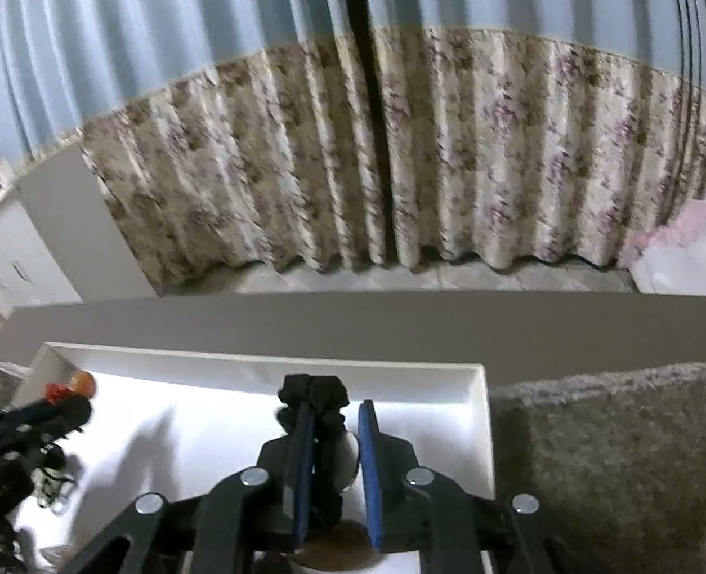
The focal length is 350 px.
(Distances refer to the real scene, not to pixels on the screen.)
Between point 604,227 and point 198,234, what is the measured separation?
180.9 centimetres

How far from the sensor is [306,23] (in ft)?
2.870

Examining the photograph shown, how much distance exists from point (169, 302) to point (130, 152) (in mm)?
1370

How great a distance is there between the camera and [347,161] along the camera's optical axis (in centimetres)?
120.3

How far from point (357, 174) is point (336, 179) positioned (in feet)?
0.262

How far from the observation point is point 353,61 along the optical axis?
94.8 cm

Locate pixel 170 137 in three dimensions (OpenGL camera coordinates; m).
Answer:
(-0.744, 0.645, -1.209)

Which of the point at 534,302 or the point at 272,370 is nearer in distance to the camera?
the point at 272,370

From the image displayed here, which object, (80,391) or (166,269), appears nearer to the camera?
(80,391)

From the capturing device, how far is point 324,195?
1312mm

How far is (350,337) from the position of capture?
22.7 cm

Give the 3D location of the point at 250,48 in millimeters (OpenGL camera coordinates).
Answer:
(-336, 838, -957)

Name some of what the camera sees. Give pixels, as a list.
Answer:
- black cord (314, 396)

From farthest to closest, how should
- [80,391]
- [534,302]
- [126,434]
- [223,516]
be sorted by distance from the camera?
[534,302], [126,434], [80,391], [223,516]

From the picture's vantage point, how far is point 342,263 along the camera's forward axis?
4.980 ft

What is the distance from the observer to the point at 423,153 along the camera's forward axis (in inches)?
45.52

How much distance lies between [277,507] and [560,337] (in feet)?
0.683

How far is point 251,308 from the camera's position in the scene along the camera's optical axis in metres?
0.263
